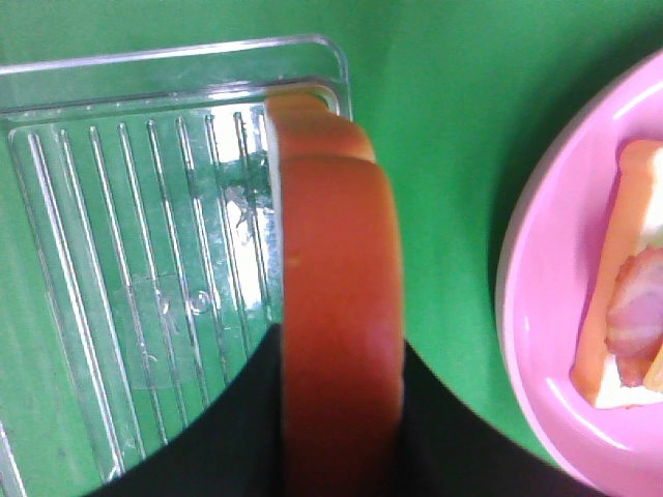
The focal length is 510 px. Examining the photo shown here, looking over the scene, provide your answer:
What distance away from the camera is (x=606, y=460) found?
0.226 m

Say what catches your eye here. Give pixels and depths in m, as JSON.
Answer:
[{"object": "orange-brown crust", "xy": [342, 312], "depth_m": 0.073}]

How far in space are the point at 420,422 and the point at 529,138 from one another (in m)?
0.162

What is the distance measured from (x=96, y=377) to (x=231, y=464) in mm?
184

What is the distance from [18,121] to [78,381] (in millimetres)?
111

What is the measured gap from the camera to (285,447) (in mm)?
72

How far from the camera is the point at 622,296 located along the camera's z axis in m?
0.185

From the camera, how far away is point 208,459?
67 mm

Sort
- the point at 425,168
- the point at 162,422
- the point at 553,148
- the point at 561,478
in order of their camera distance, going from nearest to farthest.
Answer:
the point at 561,478
the point at 553,148
the point at 425,168
the point at 162,422

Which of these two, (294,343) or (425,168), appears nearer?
(294,343)

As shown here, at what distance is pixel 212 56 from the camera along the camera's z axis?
19.2 centimetres

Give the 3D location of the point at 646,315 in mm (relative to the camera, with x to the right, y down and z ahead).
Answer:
(115, 32, 187)

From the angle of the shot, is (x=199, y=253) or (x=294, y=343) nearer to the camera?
(x=294, y=343)

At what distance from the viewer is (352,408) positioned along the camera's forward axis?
0.239 feet

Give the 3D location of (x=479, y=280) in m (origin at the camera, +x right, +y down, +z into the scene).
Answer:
(0.065, 0.024, 0.224)

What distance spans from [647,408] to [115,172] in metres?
0.254

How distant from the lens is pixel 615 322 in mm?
186

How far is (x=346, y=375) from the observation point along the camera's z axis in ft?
0.238
